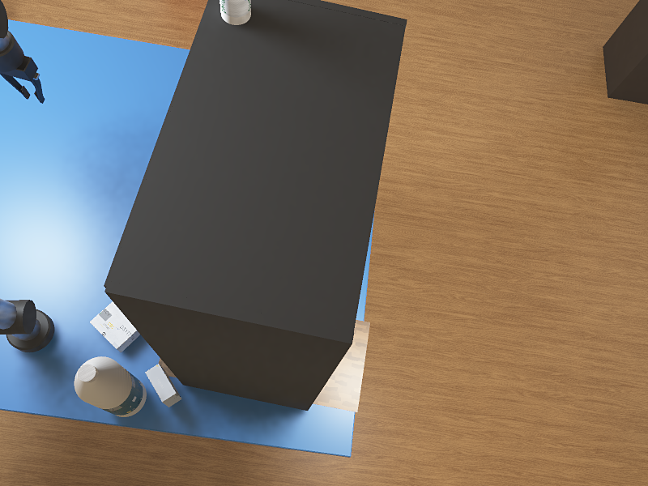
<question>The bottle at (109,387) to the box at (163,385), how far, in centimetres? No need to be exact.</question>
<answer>18 cm.</answer>
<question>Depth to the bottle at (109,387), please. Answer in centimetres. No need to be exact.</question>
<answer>103 cm.</answer>
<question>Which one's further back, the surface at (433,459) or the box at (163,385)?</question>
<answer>The surface at (433,459).</answer>
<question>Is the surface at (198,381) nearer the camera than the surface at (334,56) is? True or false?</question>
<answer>False.</answer>
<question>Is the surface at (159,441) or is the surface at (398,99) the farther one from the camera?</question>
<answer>The surface at (398,99).</answer>
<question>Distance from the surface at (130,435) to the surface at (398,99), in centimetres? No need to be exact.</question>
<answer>195 cm.</answer>
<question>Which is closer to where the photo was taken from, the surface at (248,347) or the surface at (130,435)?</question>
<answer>The surface at (248,347).</answer>
